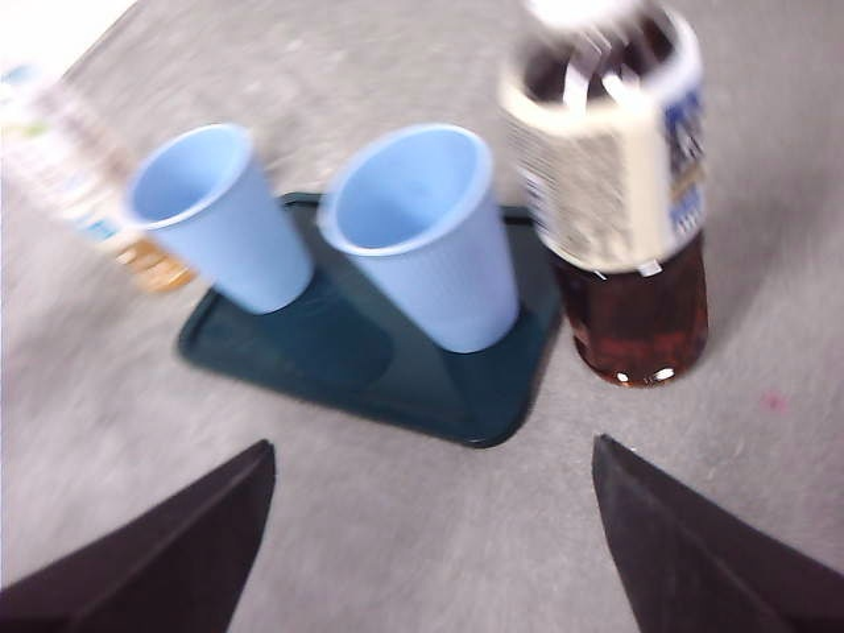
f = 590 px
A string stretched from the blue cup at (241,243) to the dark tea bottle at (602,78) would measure 25 centimeters.
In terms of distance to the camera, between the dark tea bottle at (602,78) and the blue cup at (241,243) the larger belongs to the blue cup.
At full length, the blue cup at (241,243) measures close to 12 centimeters.
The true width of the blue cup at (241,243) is 7 centimeters.
